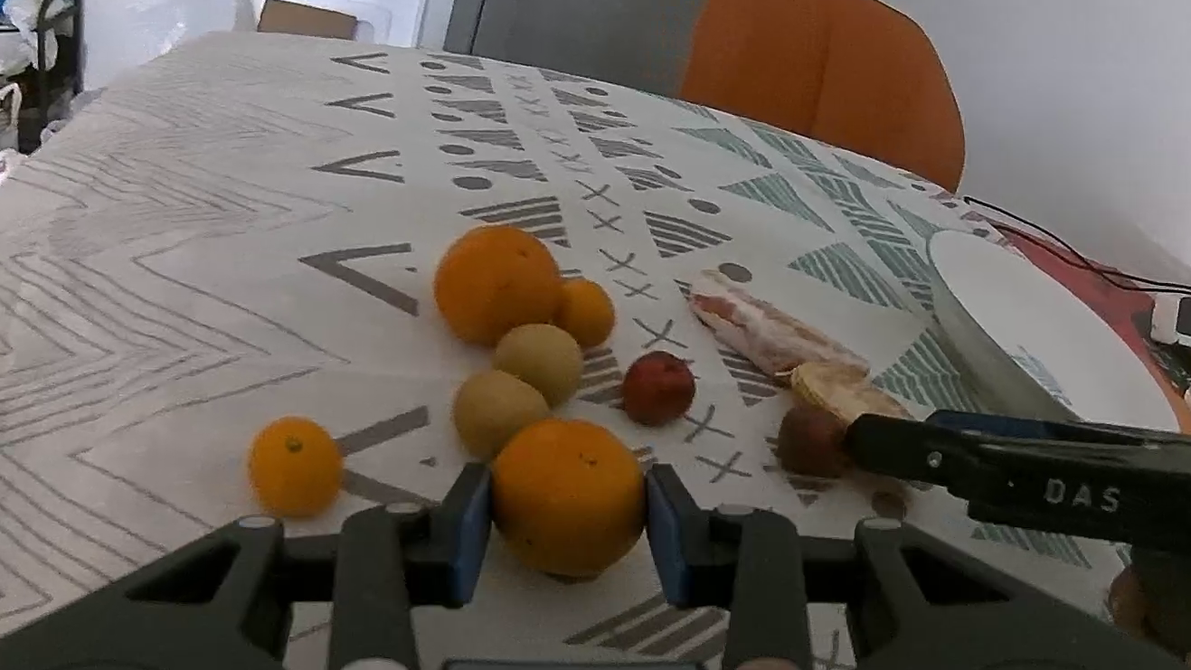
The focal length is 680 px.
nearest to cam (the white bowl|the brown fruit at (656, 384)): The brown fruit
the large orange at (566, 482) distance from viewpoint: 13.0 cm
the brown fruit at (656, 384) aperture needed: 2.4 cm
